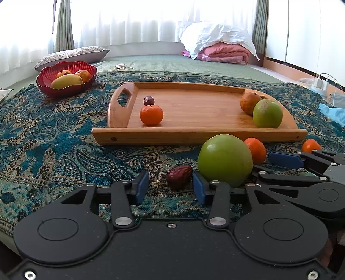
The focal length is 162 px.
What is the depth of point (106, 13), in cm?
123.4
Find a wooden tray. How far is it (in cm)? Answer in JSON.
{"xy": [194, 137], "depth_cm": 21.6}
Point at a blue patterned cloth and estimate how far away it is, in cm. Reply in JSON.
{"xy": [54, 150], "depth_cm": 18.3}
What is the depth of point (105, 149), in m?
0.20
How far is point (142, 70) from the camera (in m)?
0.67
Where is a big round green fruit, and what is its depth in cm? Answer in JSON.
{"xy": [225, 160], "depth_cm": 14.0}
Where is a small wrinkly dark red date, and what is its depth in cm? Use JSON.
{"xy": [179, 176], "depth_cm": 15.4}
